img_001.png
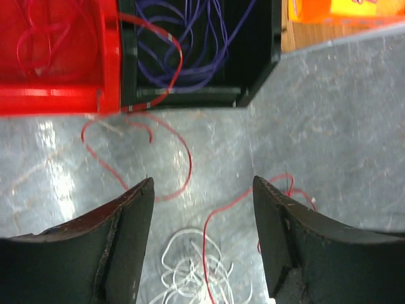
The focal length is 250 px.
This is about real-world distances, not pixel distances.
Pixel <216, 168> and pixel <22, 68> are 7.8 inches apart.
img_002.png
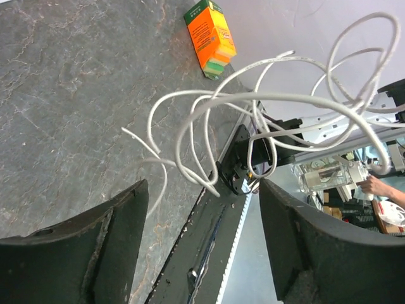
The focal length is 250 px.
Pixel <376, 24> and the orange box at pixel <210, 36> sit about 16.4 inches from each other.
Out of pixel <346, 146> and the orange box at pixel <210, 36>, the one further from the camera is pixel <346, 146>.
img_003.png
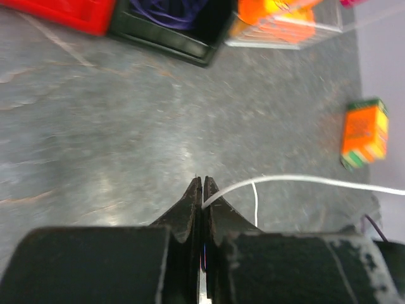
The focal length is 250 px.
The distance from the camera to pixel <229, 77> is 13.8 inches.
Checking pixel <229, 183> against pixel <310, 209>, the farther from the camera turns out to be pixel <310, 209>.
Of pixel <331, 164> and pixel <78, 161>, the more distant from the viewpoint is pixel <331, 164>.
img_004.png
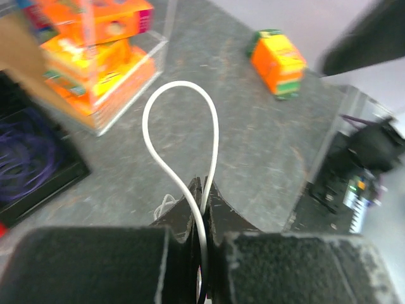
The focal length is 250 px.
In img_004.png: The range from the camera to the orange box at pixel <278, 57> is 21.6 inches.
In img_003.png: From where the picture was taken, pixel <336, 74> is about 22.6 inches away.
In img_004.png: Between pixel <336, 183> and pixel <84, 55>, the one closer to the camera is pixel <84, 55>.
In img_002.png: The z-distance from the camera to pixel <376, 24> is 23.7 inches.
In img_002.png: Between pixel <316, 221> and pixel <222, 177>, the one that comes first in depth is pixel <316, 221>.
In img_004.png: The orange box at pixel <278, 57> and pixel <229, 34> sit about 6.8 inches from each other.
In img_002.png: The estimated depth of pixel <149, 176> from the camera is 13.9 inches.
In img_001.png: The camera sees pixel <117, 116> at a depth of 9.0 inches.
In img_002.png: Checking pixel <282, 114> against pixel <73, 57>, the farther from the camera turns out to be pixel <282, 114>.
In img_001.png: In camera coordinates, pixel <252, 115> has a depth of 11.3 inches.
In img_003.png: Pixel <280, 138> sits 16.5 inches from the camera.
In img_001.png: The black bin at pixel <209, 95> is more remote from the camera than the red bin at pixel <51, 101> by 1.7 inches.
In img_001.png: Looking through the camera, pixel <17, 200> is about 8.3 inches away.
